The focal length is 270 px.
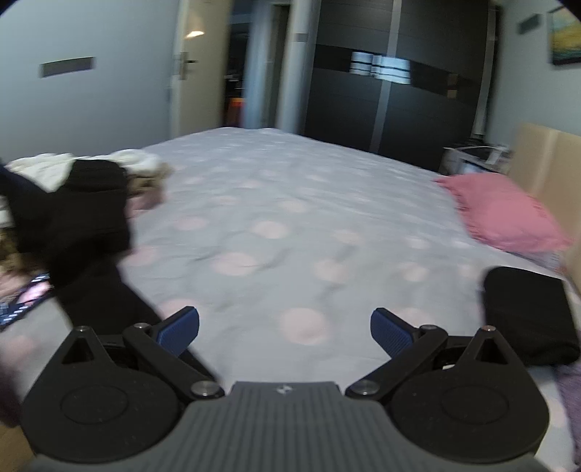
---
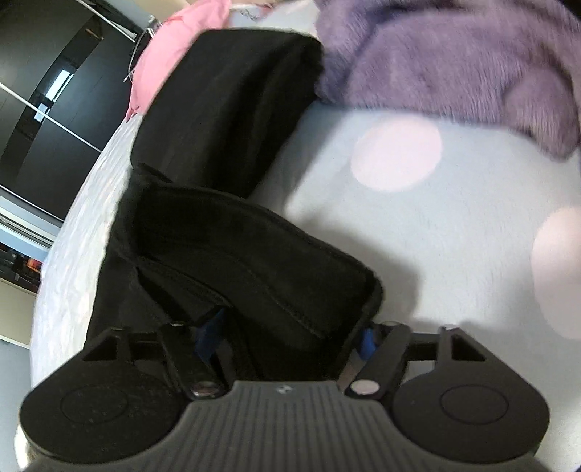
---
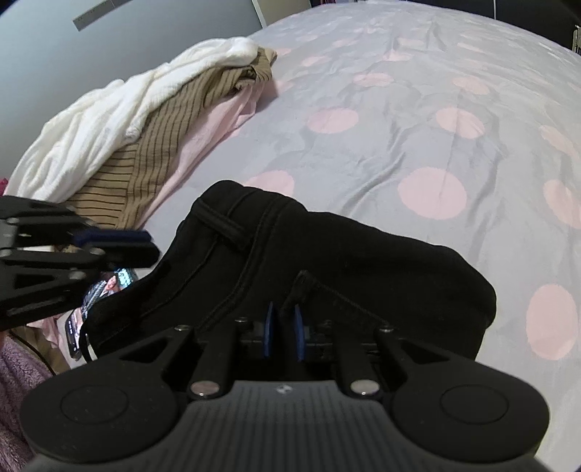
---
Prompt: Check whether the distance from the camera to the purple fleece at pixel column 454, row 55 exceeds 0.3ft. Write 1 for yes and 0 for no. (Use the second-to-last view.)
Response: 1

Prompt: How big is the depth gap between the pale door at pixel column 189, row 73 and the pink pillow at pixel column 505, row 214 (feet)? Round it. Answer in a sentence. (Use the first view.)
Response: Along the optical axis, the pale door at pixel column 189, row 73 is offset behind the pink pillow at pixel column 505, row 214 by 4ft.

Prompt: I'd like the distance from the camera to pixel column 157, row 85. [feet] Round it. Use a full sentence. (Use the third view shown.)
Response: The camera's distance to pixel column 157, row 85 comes out to 1ft.

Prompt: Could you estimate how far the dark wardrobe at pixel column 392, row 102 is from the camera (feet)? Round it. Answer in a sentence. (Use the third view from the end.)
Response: The z-distance from the camera to the dark wardrobe at pixel column 392, row 102 is 7ft.

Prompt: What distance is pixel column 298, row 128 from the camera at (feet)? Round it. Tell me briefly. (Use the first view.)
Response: Pixel column 298, row 128 sits 8ft from the camera.

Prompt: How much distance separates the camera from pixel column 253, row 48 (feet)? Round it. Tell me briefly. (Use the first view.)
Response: From the lens, pixel column 253, row 48 is about 10ft away.

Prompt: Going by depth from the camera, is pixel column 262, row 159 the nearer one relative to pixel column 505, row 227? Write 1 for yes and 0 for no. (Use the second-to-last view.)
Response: 0

